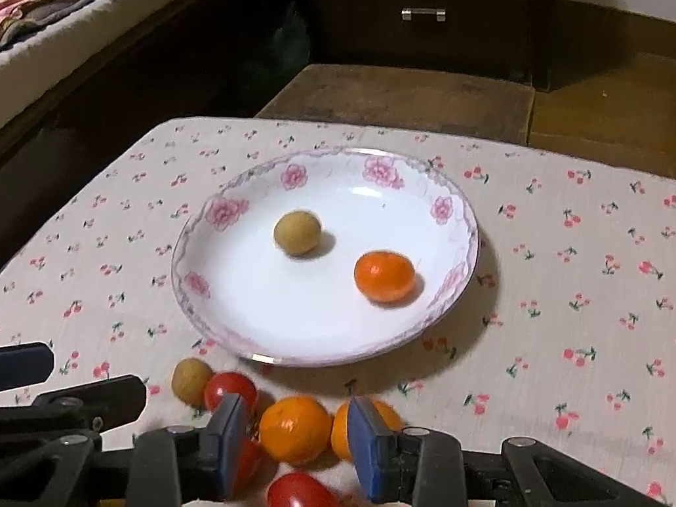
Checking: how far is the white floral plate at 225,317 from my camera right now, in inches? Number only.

11.4

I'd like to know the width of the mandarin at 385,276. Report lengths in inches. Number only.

1.4

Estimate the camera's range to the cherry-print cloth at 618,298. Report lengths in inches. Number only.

10.0

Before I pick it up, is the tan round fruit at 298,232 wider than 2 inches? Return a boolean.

False

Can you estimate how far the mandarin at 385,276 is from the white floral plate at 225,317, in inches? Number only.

3.8

